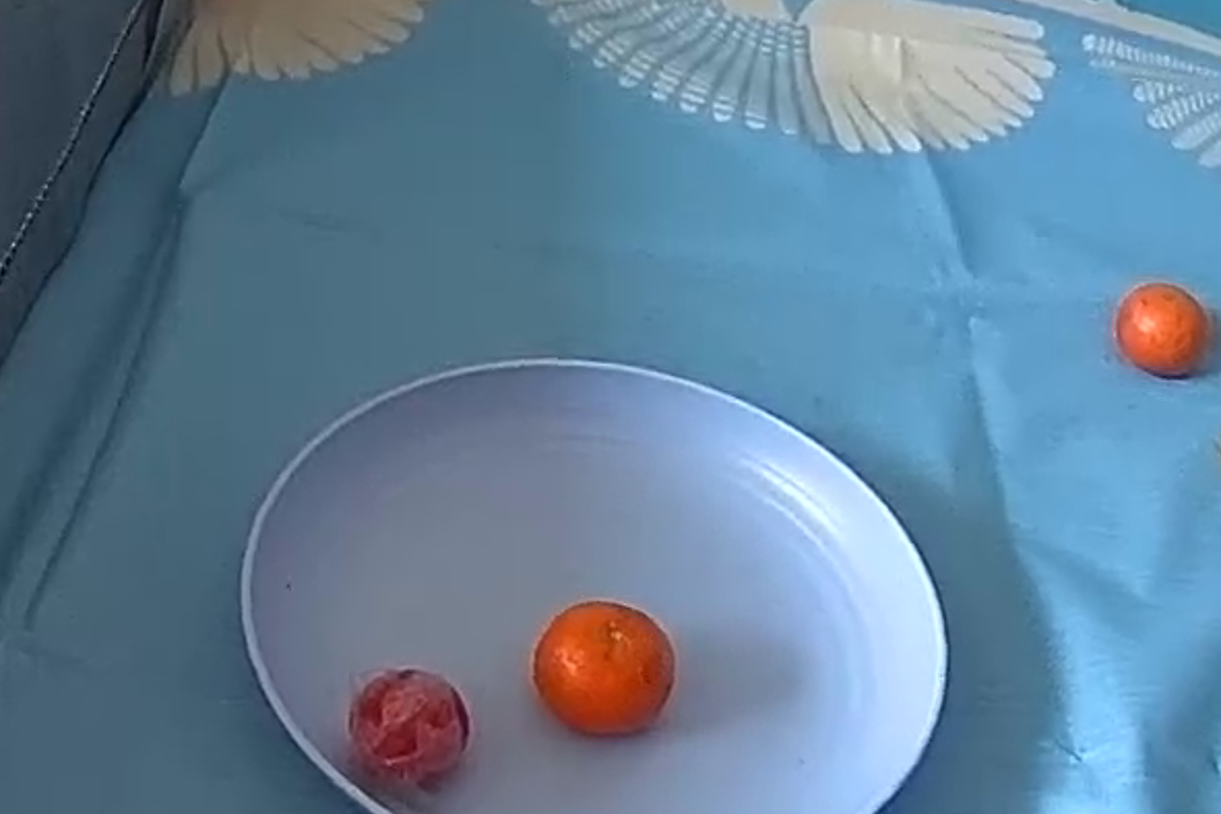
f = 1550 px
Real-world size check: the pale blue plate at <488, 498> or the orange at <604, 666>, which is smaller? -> The orange.
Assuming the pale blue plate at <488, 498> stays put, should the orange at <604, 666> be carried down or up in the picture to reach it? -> Up.
